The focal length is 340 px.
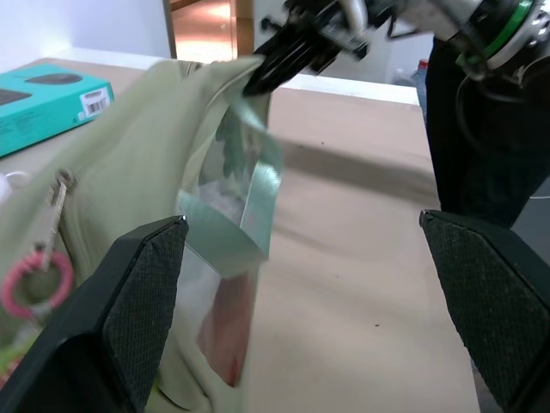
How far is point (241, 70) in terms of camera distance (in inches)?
9.63

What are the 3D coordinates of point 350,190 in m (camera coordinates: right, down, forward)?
(0.085, -0.019, 0.385)

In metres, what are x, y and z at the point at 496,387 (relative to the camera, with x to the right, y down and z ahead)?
(0.045, 0.037, 0.068)

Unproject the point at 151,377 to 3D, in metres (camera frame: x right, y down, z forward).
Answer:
(-0.026, 0.036, 0.070)

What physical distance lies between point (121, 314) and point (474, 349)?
0.248 feet

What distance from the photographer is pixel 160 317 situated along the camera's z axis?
0.254ft

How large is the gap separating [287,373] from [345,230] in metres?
0.15

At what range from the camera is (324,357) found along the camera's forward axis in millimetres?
232

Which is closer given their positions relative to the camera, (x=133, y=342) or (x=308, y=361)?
(x=133, y=342)

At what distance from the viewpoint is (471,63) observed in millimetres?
318

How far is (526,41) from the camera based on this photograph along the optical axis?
0.29 m

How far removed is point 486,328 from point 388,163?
0.38 meters

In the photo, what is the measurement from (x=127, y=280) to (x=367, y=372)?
0.679 ft

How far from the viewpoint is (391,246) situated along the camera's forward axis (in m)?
0.32

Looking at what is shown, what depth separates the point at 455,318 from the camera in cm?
8.4

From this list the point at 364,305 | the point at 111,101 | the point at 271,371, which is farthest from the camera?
the point at 111,101

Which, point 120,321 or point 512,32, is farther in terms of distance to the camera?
point 512,32

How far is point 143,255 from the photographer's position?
73 mm

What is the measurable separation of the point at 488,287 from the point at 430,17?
0.963ft

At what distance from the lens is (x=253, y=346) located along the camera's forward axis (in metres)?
0.23

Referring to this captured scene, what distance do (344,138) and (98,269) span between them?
0.45 m

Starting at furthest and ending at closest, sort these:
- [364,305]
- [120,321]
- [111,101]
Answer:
[111,101] → [364,305] → [120,321]

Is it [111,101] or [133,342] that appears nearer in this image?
[133,342]
